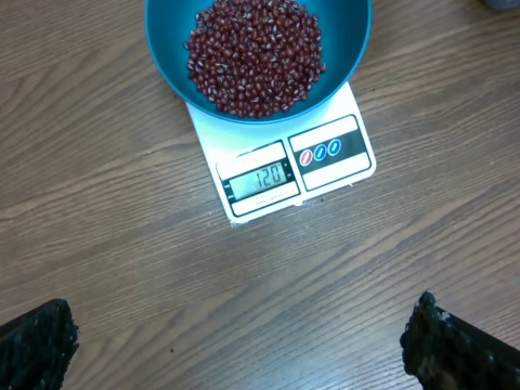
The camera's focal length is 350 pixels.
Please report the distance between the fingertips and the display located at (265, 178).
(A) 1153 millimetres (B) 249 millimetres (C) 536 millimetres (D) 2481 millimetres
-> B
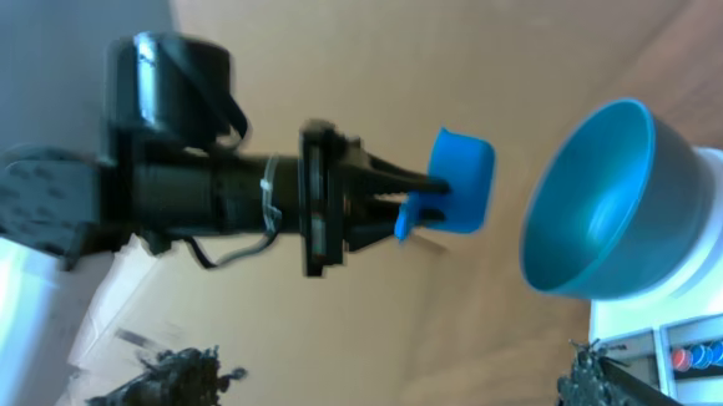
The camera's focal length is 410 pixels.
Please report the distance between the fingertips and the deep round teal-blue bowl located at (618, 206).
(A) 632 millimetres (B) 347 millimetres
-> B
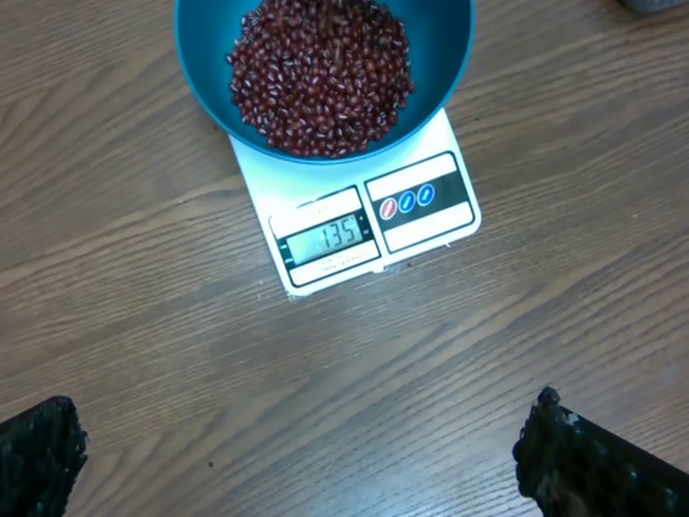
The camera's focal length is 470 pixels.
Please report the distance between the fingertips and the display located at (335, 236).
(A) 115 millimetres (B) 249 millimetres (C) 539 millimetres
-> B
